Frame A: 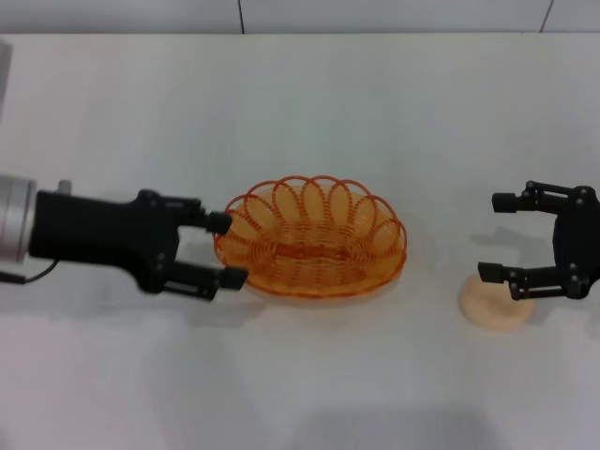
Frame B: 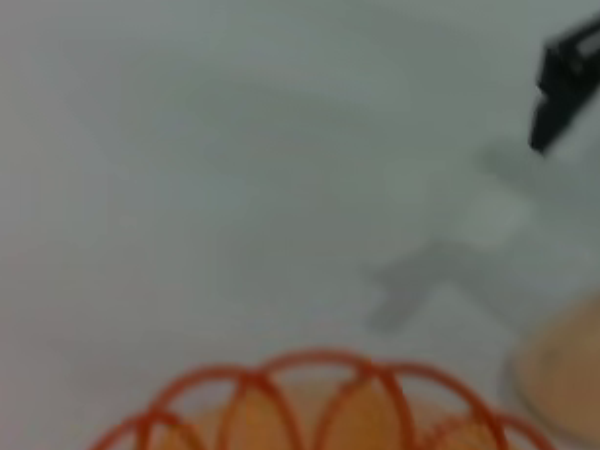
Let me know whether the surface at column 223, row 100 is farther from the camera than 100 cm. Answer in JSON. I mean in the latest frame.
{"estimate": false}
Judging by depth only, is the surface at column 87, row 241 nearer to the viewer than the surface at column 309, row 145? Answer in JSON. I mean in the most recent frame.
{"estimate": true}
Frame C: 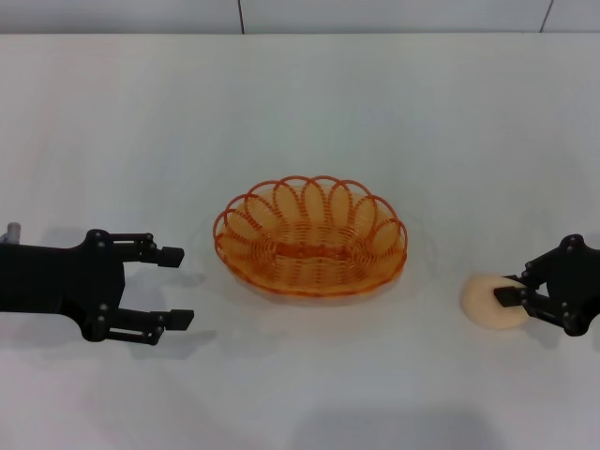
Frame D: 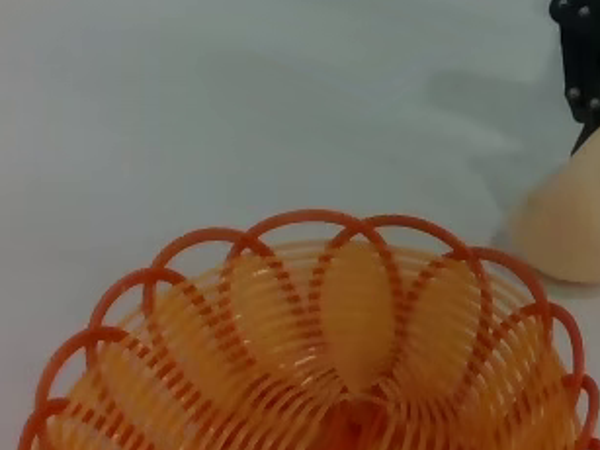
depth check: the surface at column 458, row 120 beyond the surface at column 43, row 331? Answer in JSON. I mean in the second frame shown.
{"estimate": true}
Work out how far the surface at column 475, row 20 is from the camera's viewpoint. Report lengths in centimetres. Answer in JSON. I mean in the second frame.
{"estimate_cm": 71.8}
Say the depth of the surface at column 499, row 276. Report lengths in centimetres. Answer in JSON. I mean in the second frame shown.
{"estimate_cm": 49.2}
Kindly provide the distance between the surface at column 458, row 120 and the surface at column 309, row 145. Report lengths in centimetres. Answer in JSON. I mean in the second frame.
{"estimate_cm": 9.7}
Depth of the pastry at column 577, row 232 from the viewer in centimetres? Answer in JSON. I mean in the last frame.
{"estimate_cm": 43.1}
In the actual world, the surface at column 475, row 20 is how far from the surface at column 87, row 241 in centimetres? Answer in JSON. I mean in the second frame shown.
{"estimate_cm": 35.4}
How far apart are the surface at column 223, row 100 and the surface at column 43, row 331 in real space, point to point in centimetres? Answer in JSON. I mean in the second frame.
{"estimate_cm": 19.0}
